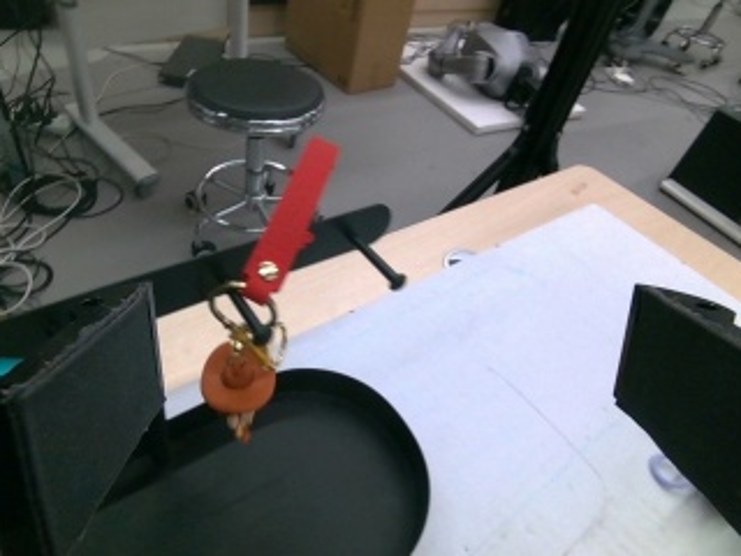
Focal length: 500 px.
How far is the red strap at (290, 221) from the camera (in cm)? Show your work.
Physical size ≈ 1.7 cm
Edges: (274, 213), (309, 231)
Size in the image = sqrt((309 - 274)^2 + (231 - 213)^2) = 39 px
Depth = focal length * physical size / size in the image = 500 * 1.7 / 39 = 21.8 cm
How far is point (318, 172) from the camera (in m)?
0.243
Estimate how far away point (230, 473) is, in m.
0.332
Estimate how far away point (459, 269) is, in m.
0.520
